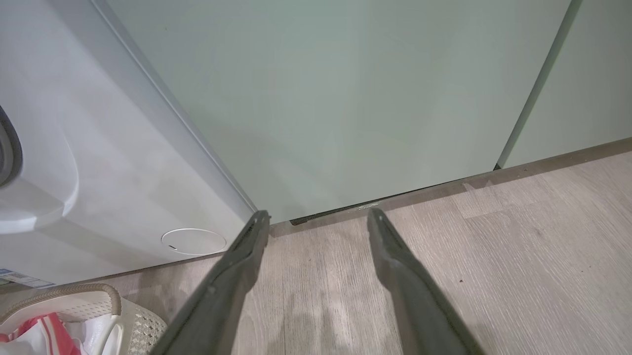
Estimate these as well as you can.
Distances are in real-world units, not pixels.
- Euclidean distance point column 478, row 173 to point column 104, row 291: 64 centimeters.
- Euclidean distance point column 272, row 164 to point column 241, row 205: 12 centimeters.
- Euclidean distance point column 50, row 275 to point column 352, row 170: 69 centimeters.
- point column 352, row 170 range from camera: 35 centimeters.
